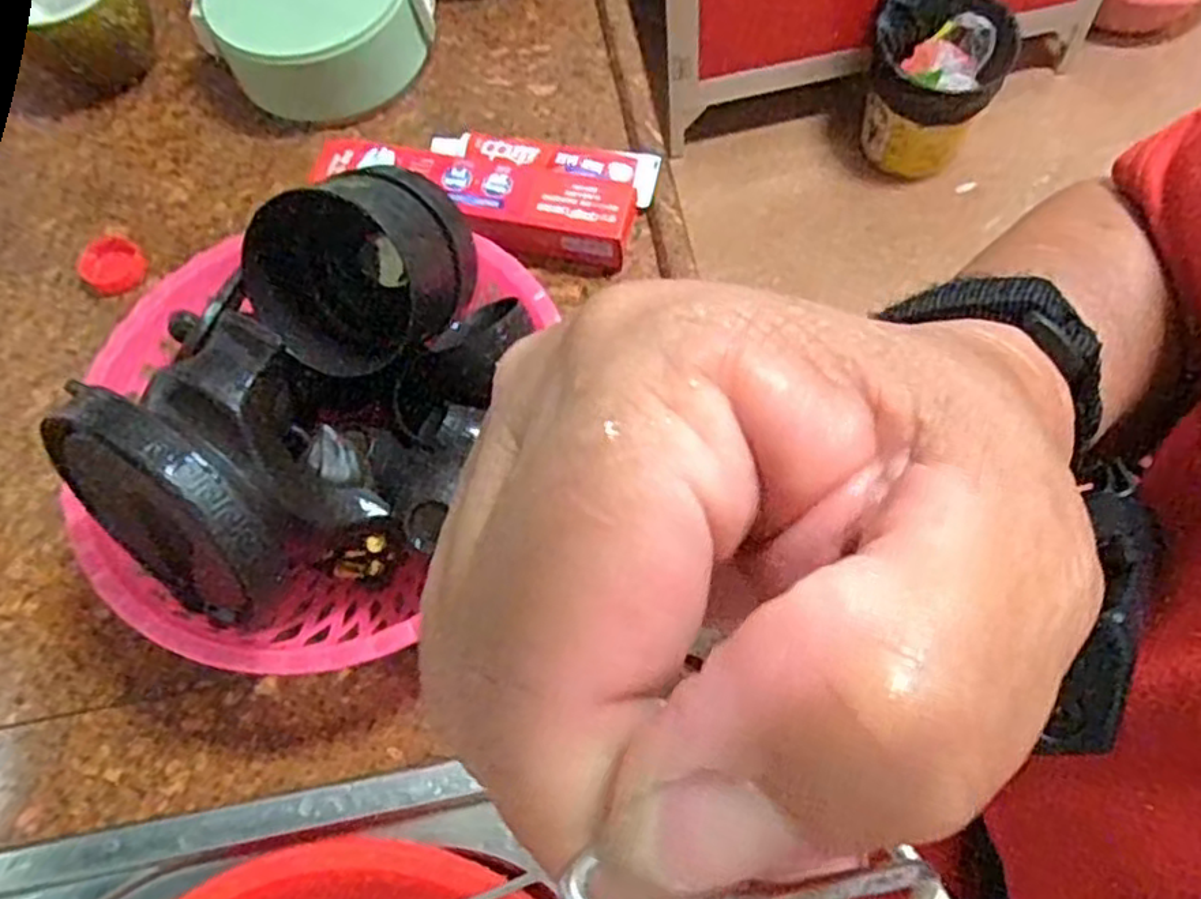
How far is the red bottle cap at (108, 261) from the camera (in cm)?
57.1
